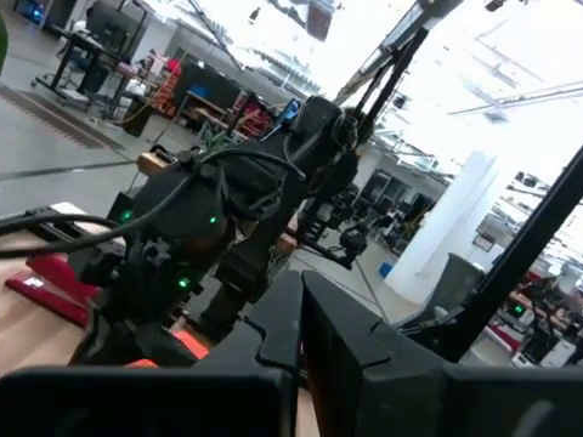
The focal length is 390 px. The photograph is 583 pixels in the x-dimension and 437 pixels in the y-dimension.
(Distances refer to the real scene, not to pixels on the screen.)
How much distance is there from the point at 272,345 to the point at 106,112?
6.122m

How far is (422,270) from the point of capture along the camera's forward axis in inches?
207.21

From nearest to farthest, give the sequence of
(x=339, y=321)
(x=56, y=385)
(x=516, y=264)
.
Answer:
(x=56, y=385) → (x=339, y=321) → (x=516, y=264)

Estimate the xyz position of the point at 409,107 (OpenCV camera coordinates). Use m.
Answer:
(1.575, -1.486, 5.353)

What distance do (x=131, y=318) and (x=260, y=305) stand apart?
0.984 feet

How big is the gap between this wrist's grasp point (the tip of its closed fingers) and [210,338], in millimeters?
587

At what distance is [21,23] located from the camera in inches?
204.16

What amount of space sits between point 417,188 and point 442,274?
302.1 cm

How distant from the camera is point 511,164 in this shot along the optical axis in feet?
16.256

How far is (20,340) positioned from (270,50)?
5302 millimetres

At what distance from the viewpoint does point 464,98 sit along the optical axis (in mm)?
5208

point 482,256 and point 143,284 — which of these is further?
point 482,256

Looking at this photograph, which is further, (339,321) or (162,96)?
(162,96)

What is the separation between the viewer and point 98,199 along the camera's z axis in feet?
10.534

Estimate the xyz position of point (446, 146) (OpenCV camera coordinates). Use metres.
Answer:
(2.062, -0.965, 5.371)

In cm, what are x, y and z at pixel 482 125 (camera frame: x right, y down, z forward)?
(248.7, -121.1, 525.1)

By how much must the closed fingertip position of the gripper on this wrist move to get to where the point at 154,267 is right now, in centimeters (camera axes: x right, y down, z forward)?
(-12.1, 2.2, 21.9)

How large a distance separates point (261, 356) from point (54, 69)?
6.449 metres

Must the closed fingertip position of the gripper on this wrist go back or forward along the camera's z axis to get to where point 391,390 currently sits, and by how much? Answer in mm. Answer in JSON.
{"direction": "back", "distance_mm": 61}

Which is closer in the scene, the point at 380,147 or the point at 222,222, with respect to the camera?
the point at 222,222

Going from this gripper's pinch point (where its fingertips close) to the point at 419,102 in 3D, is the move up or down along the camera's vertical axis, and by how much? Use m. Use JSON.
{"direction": "up", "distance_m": 1.563}

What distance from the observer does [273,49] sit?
5178 millimetres

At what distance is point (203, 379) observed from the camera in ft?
0.112

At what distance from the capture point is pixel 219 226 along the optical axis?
1.065 feet

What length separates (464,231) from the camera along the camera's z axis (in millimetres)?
5119

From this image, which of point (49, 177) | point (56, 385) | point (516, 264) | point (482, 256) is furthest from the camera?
point (482, 256)

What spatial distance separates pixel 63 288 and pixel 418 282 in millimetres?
5227
